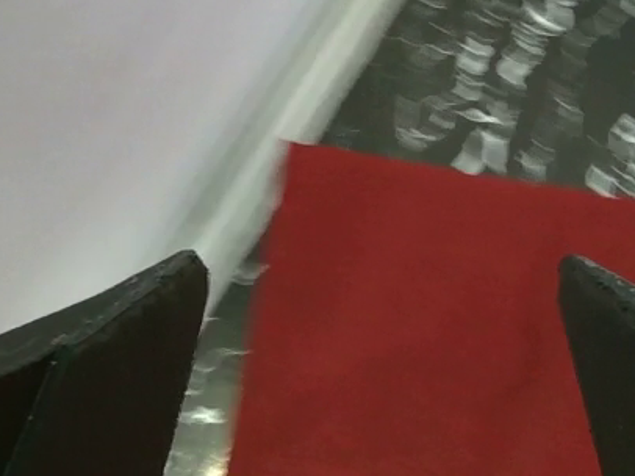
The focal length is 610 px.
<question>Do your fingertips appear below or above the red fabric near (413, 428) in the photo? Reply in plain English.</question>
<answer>In the photo, the fingertips are above the red fabric near (413, 428).</answer>
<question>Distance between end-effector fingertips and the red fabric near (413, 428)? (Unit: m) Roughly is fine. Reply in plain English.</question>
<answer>The distance from the fingertips to the red fabric is 0.29 m.</answer>
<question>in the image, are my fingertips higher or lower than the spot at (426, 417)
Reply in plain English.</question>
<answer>The fingertips are higher in the image.</answer>
